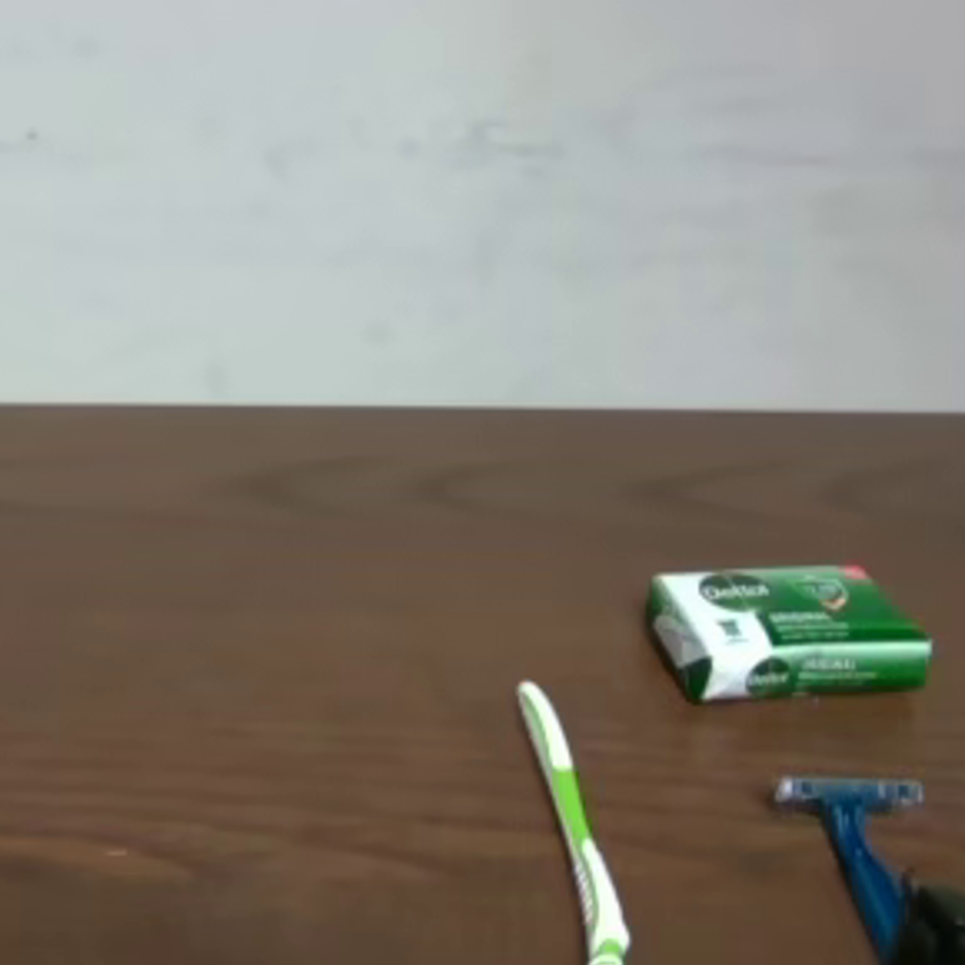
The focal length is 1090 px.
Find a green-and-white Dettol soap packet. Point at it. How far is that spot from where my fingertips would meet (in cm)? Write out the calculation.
Where the fingertips would meet: pixel (337, 950), depth ~ 9.5 cm
Green-and-white Dettol soap packet: pixel (793, 630), depth ~ 38.6 cm
Ahead = object depth - fingertip depth = 38.6 - 9.5 = 29.1 cm
Right of the fingertips ~ 16.0 cm
Down from the fingertips ~ -1.1 cm
Straight-line distance = sqrt(ahead**2 + right**2 + down**2) = sqrt(29.1**2 + 16.0**2 + (-1.1)**2) = 33.2 cm
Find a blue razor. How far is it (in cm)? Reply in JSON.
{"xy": [846, 800], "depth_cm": 33.9}
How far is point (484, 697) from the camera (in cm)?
39.4
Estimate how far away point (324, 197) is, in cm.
55.3
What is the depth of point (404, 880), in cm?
31.9
